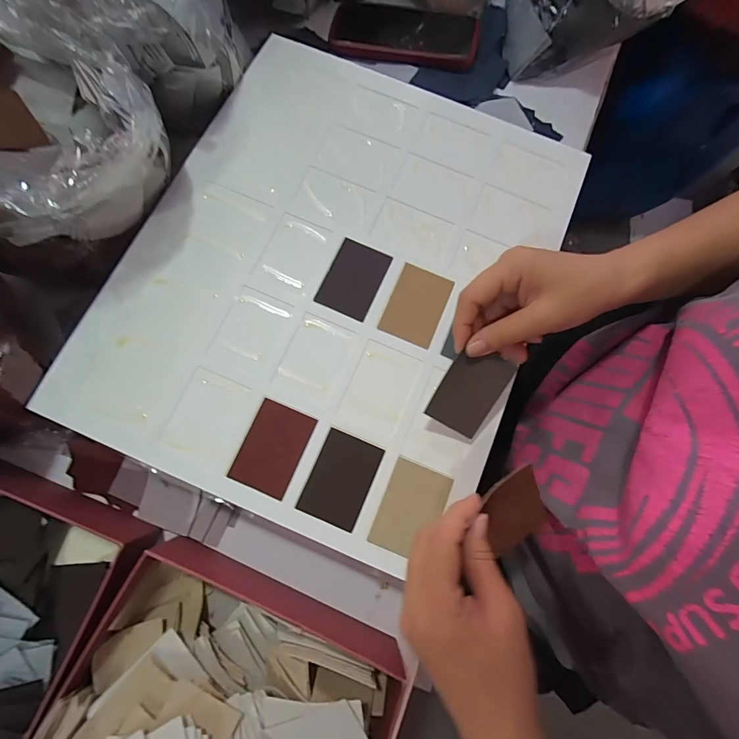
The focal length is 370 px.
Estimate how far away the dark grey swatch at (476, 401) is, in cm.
28.6
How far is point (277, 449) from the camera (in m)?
0.290
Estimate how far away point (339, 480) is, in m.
0.289
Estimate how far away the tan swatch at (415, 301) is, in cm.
32.6
